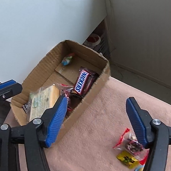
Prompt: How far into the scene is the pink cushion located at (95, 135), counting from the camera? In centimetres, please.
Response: 26.4 cm.

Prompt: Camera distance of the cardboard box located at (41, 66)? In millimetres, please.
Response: 328 mm.

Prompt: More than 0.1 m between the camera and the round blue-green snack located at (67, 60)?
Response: Yes.

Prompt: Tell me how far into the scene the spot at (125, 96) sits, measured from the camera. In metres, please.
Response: 0.280 m.

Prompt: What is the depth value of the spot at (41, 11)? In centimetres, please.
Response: 30.4 cm.

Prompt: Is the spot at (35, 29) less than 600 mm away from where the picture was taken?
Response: Yes.

